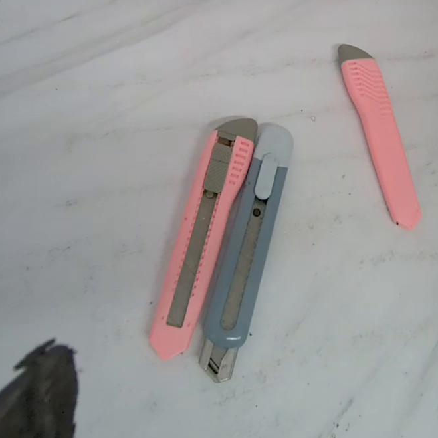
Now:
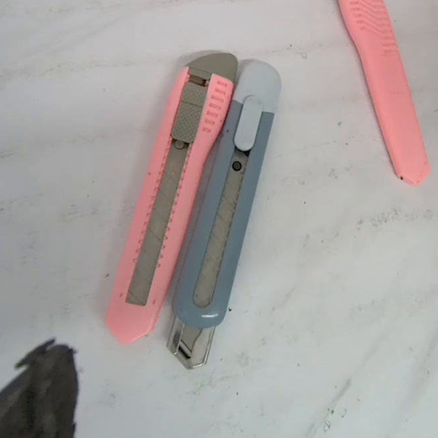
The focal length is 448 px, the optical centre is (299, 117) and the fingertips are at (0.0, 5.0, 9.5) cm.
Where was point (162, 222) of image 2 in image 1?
[195, 259]
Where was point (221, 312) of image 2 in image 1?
[243, 336]
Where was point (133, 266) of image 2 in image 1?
[172, 295]
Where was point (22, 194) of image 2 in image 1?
[85, 235]
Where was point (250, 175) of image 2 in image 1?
[268, 220]
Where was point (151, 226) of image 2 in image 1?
[187, 262]
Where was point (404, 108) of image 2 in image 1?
[399, 162]
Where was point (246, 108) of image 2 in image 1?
[264, 163]
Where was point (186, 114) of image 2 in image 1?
[215, 170]
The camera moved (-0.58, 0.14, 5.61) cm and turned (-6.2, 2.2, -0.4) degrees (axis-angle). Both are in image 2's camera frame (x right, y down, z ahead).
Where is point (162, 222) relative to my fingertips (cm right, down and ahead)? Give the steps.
Match in image 1: (195, 259)
Lens distortion: small
With the camera's turn undone = (195, 259) rotated by (6.2, -2.2, 0.4) degrees = (179, 208)
Shift in x = 179 - 162 = 17 px
Pixels from centre = 179 - 299 = -120 px
Depth = (focal length * move right - pixels from centre * move ahead) / shift = (448 * (-0.58) - (-120) * 5.61) / 17 = (-259.84 - (-673.2)) / 17 = 413.36 / 17 = 24.3 cm
Right of the camera ≈ -7.5 cm
Down from the camera ≈ 5.3 cm
From the fingertips = (right, down, depth) - fingertips = (-7.5, 5.3, 24.3) - (0.0, 5.0, 9.5) = (-7.5, 0.3, 14.8) cm
Is that point where the fingertips would close? no
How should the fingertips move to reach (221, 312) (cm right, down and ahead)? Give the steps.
Match in image 1: (243, 336)
Lens distortion: small, but non-square pixels can throw off triangulation
Estimated depth ≈ 22.5 cm
Right of the camera ≈ -3.9 cm
Down from the camera ≈ 9.2 cm
From the fingertips = (right, down, depth) - fingertips = (-3.9, 9.2, 22.5) - (0.0, 5.0, 9.5) = (-3.9, 4.2, 13.0) cm
Is that point where the fingertips would close? no
